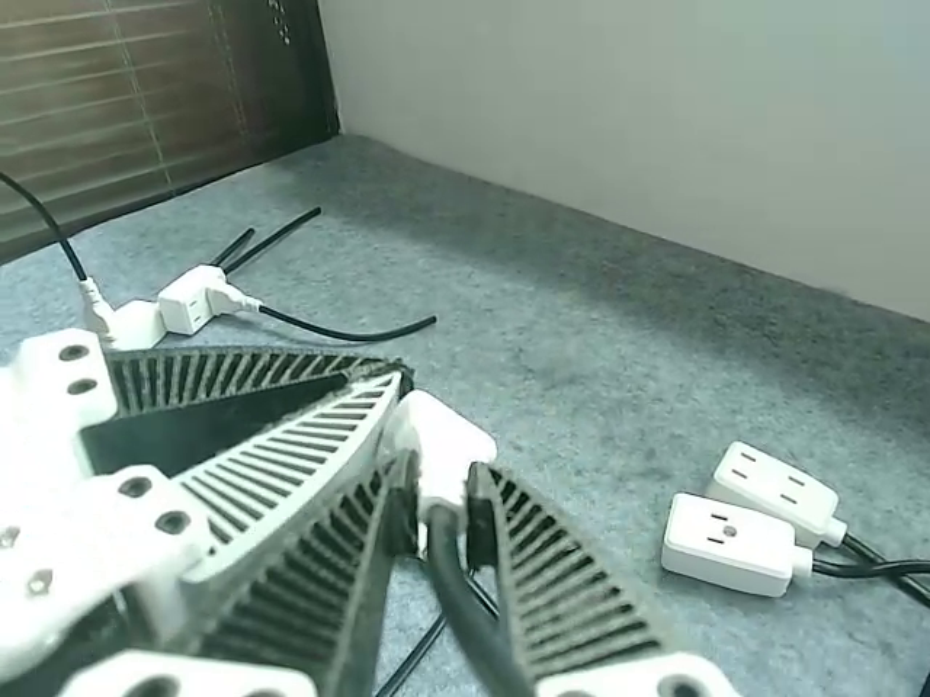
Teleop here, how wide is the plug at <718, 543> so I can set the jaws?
approx. 32 mm
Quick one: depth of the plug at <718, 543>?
approx. 264 mm
